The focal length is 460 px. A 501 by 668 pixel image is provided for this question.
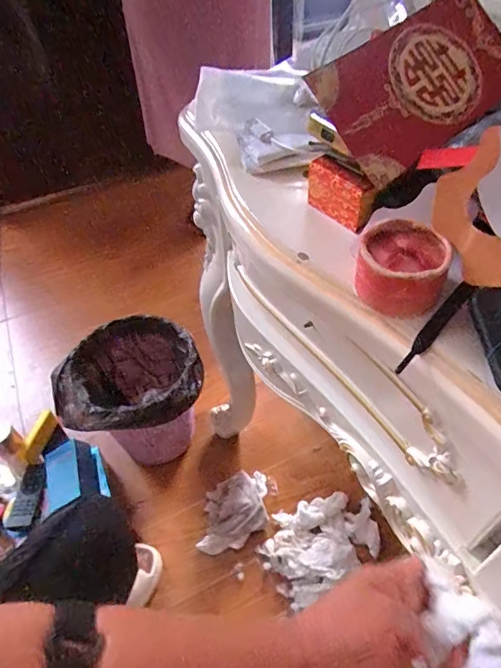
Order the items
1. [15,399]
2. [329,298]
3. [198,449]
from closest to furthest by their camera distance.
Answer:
[329,298], [198,449], [15,399]

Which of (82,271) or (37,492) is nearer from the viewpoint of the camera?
(37,492)

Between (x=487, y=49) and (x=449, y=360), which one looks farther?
(x=487, y=49)

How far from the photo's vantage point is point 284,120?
0.472 meters

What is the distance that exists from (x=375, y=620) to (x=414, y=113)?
0.334m

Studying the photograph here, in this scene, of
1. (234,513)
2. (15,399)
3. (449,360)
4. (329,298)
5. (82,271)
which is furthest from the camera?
(82,271)

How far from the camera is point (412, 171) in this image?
1.002 feet

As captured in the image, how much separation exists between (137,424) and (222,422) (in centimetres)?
24.9

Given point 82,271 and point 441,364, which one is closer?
point 441,364

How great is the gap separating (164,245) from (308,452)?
2.756ft

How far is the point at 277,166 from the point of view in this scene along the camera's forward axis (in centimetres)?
40.4

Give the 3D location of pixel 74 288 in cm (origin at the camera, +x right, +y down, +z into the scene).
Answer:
(-57.5, -15.1, 152.5)

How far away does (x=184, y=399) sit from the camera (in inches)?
33.48

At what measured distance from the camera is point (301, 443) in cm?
104.2

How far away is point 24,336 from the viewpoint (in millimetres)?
1374

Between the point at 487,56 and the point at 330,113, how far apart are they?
0.143 meters

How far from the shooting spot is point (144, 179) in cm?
142.5

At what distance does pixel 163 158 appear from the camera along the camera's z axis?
143.6cm

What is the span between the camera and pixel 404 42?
0.321 meters

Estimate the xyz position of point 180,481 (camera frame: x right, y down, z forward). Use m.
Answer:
(-0.149, 0.316, 1.012)

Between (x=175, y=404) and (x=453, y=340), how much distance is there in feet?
2.099

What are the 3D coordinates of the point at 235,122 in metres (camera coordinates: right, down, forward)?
(-0.014, -0.206, 0.444)

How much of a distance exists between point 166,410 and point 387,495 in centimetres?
50.6
